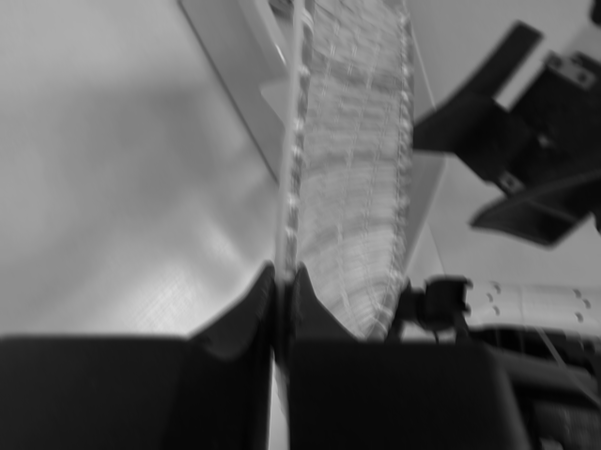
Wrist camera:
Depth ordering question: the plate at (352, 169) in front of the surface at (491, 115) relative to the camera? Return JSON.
{"result": true}
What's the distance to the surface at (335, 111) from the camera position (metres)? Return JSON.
{"result_m": 0.186}
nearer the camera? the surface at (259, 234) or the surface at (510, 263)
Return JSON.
{"result": "surface at (259, 234)"}
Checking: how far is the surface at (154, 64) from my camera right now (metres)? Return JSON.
{"result_m": 0.352}
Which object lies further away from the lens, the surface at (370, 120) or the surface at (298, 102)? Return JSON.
{"result": "surface at (370, 120)"}
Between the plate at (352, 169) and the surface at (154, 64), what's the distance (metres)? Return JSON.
{"result_m": 0.254}
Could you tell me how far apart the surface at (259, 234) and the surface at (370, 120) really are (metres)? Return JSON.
{"result_m": 0.263}
